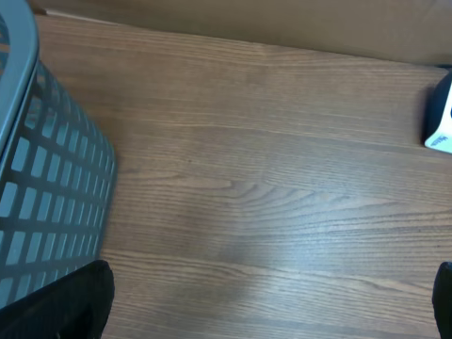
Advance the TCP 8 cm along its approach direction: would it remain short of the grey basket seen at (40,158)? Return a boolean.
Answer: True
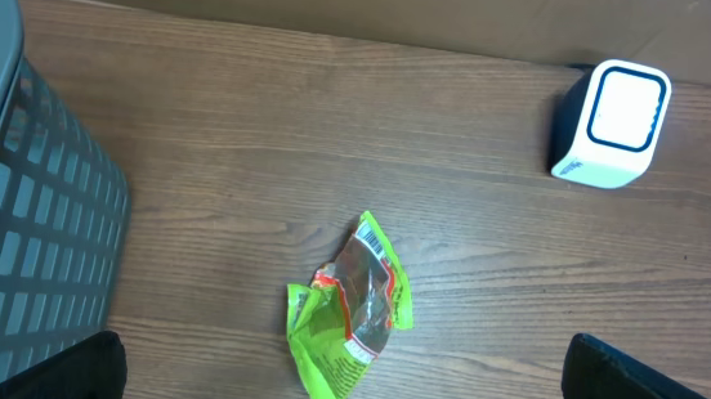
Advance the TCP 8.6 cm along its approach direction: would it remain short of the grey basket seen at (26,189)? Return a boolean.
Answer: True
